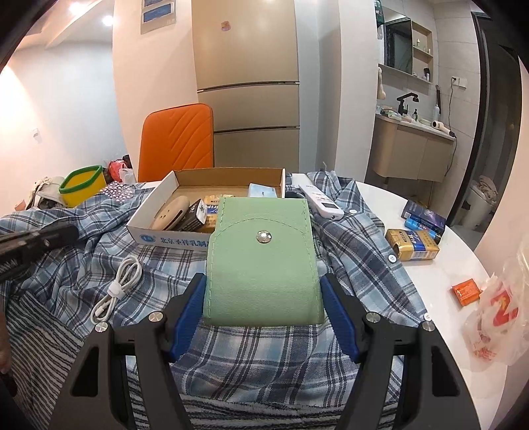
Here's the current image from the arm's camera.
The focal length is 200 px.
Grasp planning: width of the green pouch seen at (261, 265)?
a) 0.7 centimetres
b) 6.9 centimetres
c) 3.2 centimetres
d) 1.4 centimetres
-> b
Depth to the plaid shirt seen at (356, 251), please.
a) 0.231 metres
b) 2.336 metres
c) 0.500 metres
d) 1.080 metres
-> a
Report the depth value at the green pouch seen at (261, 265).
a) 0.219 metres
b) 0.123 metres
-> b
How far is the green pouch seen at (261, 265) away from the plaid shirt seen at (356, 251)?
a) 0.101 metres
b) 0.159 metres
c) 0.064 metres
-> b
